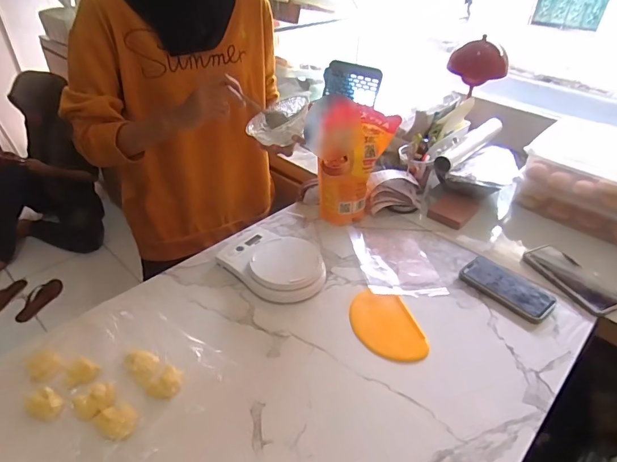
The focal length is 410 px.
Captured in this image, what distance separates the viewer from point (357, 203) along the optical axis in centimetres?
85.7

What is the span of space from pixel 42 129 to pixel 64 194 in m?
0.31

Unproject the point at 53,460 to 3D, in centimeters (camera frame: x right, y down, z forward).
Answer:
(-29.1, 26.2, 47.3)

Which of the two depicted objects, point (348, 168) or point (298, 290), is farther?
point (348, 168)

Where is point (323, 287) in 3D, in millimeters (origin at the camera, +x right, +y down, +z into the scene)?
(27, 101, 735)

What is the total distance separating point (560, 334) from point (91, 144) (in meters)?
0.86

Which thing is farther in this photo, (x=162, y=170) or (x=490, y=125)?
(x=490, y=125)

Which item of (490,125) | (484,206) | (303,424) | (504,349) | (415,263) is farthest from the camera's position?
(490,125)

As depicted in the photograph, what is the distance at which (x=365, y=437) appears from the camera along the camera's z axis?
0.52 metres

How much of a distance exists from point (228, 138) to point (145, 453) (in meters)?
0.59

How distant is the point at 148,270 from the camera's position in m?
0.94

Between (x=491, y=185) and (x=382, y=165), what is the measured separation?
25.1 centimetres

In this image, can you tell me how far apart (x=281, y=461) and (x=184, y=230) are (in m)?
0.54

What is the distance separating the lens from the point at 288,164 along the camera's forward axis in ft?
3.60

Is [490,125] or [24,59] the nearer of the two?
[490,125]

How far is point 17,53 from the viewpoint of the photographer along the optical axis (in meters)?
2.29

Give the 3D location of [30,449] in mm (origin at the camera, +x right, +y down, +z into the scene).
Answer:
(-323, 254, 481)

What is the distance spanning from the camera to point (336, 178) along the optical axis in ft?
2.74

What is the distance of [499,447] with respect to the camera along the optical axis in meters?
0.51

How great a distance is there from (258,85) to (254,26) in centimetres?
11.0

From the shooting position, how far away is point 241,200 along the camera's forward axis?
951 mm

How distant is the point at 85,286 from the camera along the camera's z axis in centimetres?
187.9

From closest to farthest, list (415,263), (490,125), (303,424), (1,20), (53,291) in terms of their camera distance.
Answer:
(303,424)
(415,263)
(490,125)
(53,291)
(1,20)
